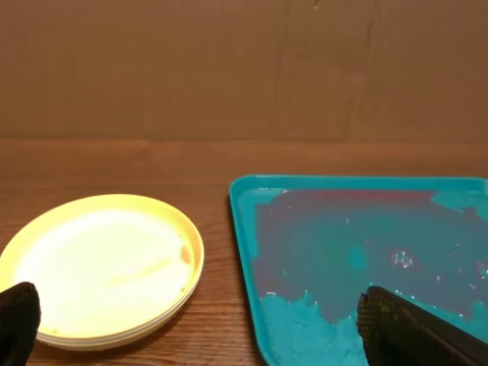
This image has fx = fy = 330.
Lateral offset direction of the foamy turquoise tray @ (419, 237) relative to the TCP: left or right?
right
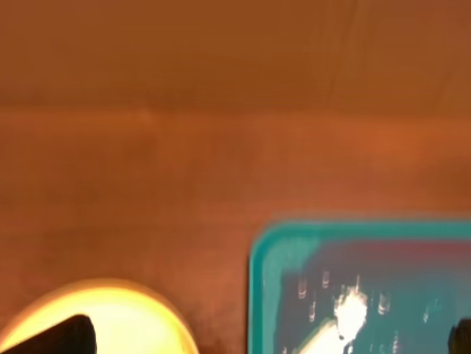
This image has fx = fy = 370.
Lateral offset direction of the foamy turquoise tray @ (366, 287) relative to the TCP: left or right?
right
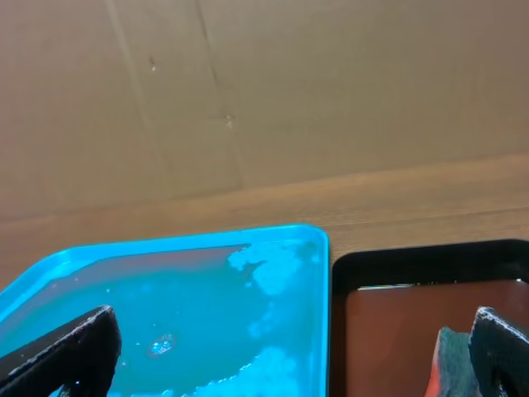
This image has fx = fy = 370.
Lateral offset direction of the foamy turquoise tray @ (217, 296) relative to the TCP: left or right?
left
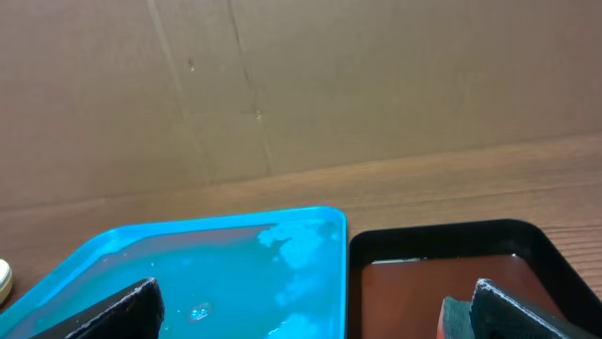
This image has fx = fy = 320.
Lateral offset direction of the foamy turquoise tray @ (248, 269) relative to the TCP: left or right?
left
